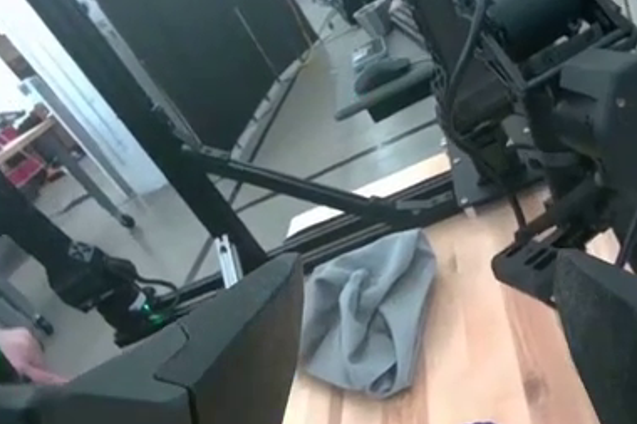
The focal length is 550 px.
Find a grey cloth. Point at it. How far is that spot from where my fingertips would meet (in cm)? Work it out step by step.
Where the fingertips would meet: at (431, 270), depth ≈ 10.9 cm
Grey cloth: at (367, 289), depth ≈ 56.5 cm
Forward = object depth - fingertip depth = 56.5 - 10.9 = 45.6 cm
Right of the fingertips ≈ -2.2 cm
Down from the fingertips ≈ 9.7 cm
Straight-line distance = sqrt(forward^2 + right^2 + down^2) = sqrt(45.6^2 + (-2.2)^2 + 9.7^2) = 46.7 cm
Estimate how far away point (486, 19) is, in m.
0.35
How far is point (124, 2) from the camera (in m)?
3.75
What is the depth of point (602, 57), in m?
0.31
